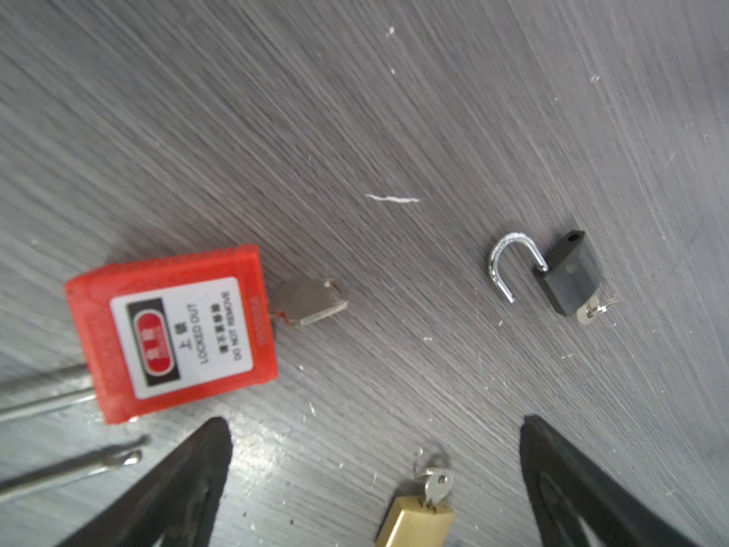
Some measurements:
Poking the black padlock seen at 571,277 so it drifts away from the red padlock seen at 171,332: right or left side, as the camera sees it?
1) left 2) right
1) left
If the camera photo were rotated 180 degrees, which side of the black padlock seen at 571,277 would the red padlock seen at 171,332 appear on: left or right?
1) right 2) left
1) right
